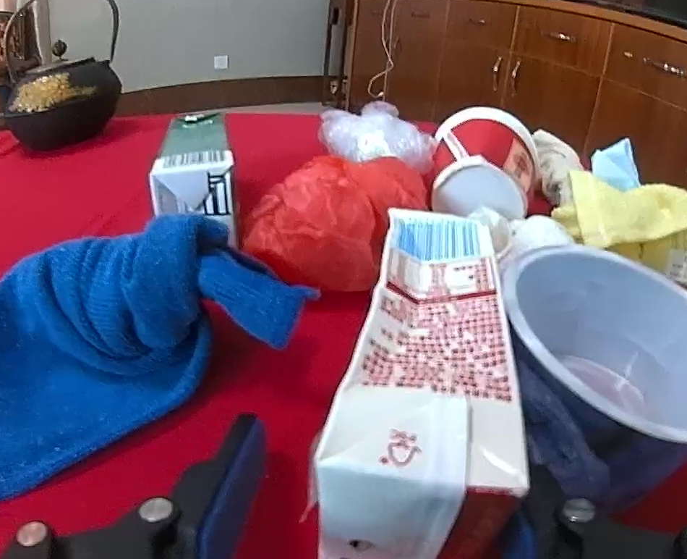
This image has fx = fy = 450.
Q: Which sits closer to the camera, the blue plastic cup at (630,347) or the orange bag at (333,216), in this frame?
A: blue plastic cup
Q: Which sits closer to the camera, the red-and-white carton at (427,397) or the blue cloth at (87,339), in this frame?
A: red-and-white carton
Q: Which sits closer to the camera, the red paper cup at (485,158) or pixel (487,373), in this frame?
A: pixel (487,373)
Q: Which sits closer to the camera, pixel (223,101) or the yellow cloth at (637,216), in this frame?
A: yellow cloth at (637,216)
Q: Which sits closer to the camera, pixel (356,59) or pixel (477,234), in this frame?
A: pixel (477,234)
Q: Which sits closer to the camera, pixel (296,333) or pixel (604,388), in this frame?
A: pixel (604,388)
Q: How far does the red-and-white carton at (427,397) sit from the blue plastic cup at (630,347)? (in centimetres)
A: 10.5
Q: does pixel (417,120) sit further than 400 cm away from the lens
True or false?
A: false
